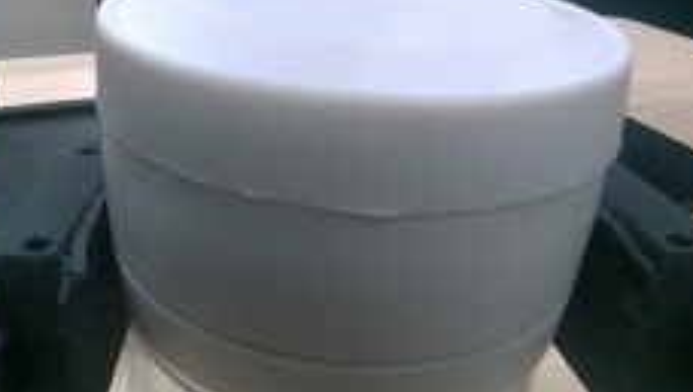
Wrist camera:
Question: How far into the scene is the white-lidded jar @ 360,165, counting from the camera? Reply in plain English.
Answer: The distance between the lens and the white-lidded jar @ 360,165 is 5.7 cm.

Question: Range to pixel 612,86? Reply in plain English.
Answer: In this image, the depth of pixel 612,86 is roughly 6.6 cm.

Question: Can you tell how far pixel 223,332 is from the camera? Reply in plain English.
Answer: Along the camera's viewing axis, pixel 223,332 is 6.8 cm out.

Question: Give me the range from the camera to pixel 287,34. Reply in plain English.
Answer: From the viewpoint of this photo, pixel 287,34 is 6.7 cm away.

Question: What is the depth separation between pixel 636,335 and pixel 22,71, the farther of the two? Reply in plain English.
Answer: The extra depth of pixel 22,71 over pixel 636,335 is 49.9 cm.

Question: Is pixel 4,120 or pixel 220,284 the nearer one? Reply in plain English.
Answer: Comparing pixel 4,120 and pixel 220,284, the smaller distance from the camera belongs to pixel 220,284.

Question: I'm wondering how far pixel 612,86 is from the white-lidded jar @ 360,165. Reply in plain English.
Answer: A straight line from the white-lidded jar @ 360,165 to pixel 612,86 would be 2.7 cm long.

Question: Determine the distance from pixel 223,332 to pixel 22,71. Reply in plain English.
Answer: A string stretched from pixel 223,332 to pixel 22,71 would measure 60.0 cm.

